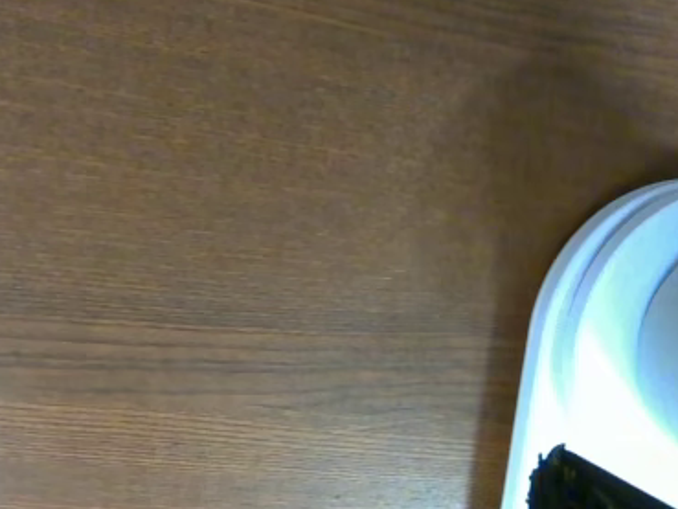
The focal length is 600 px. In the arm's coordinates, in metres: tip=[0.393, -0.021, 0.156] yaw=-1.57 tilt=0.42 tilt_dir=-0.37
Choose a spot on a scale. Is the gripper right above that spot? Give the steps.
Scale: at (583, 412)
Spot straight below the gripper: (201, 319)
Gap right in the image ≈ 0.164 m
Gap up in the image ≈ -0.039 m
Image right, in the arm's axes = (cos(yaw), sin(yaw)) = (cos(-1.57), sin(-1.57)) = (0.001, -1.000)
Image up, in the arm's axes = (-sin(yaw), cos(yaw)) = (1.000, 0.001)
Move = gap right × image right + gap up × image up = 0.164 × (0.001, -1.000) + (-0.039) × (1.000, 0.001) = (-0.039, -0.164) m
Goal = tip + move = (0.393, -0.021) + (-0.039, -0.164) = (0.354, -0.185) m
Length of the move = √((-0.039)² + (-0.164)²) = 0.169 m
Lined up (within 0.02 m)? 0.169 ≥ 0.02, so no
